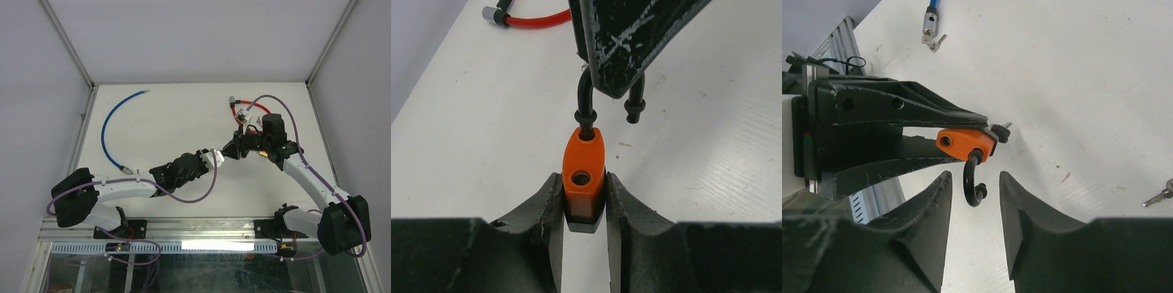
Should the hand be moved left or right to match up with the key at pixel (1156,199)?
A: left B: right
B
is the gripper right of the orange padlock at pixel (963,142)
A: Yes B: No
A
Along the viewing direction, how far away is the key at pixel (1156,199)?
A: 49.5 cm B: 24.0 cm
B
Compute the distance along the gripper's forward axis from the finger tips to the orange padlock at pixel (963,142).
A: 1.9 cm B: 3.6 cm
B
